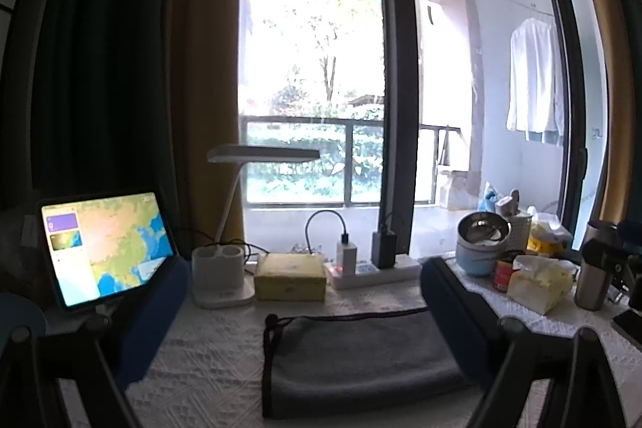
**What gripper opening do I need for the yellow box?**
118 mm.

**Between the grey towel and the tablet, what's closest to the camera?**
The grey towel.

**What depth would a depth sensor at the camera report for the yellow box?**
487 mm.

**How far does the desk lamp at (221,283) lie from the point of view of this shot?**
495 mm.

